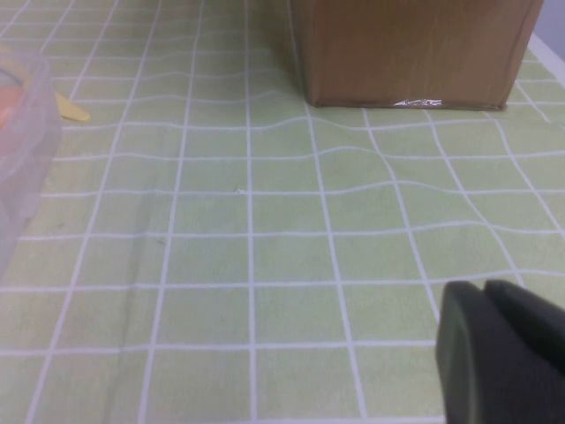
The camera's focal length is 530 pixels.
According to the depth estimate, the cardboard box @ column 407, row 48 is 0.408 meters from the camera.
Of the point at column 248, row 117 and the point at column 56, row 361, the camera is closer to the point at column 56, row 361.
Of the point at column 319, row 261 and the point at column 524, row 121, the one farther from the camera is the point at column 524, row 121.
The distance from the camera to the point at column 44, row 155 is 0.372 meters.
